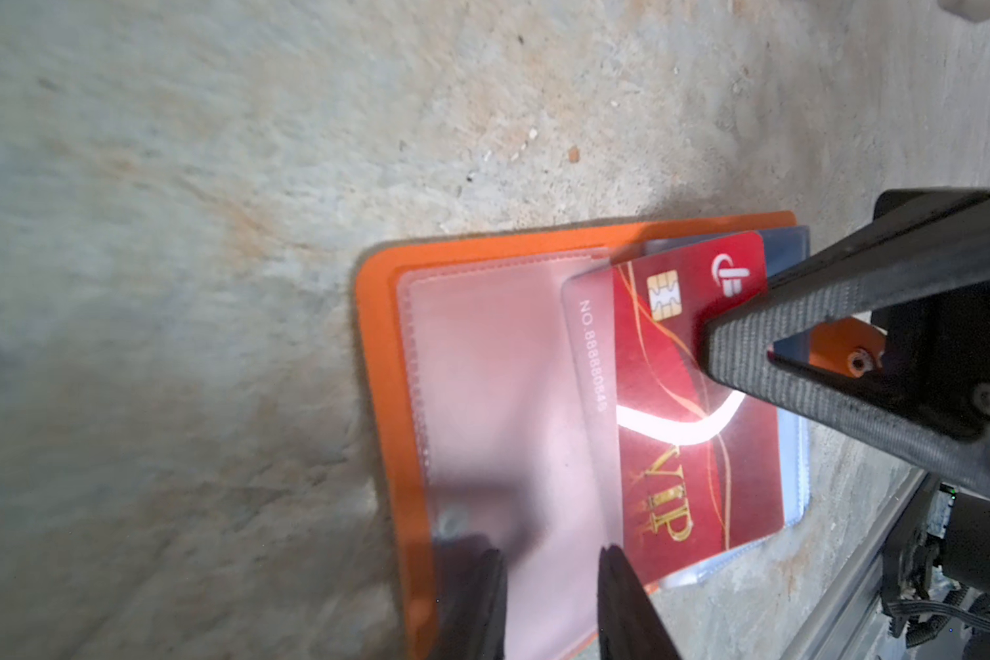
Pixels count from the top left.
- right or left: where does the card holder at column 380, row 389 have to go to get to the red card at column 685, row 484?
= right
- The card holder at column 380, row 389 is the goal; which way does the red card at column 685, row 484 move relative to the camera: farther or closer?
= closer
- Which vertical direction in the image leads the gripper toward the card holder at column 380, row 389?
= up
